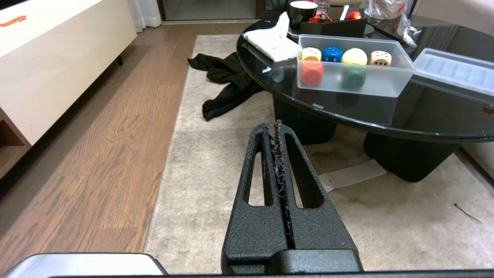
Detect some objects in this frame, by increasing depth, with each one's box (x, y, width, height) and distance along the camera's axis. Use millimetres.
- clear plastic container: [297, 34, 117, 63], 564 mm
- colorful dice: [342, 66, 25, 25], 575 mm
- colorful dice: [302, 61, 22, 26], 583 mm
- yellow ball: [341, 48, 26, 17], 636 mm
- colorful dice: [369, 51, 23, 15], 642 mm
- colorful dice: [322, 47, 21, 16], 651 mm
- colorful dice: [301, 47, 20, 14], 653 mm
- translucent plastic lid: [414, 48, 80, 49], 698 mm
- white tissue pack: [243, 12, 55, 50], 733 mm
- beige rug: [145, 35, 349, 239], 808 mm
- white paper strip: [319, 159, 68, 33], 933 mm
- white cabinet: [0, 0, 136, 145], 986 mm
- black cloth: [188, 52, 74, 69], 1292 mm

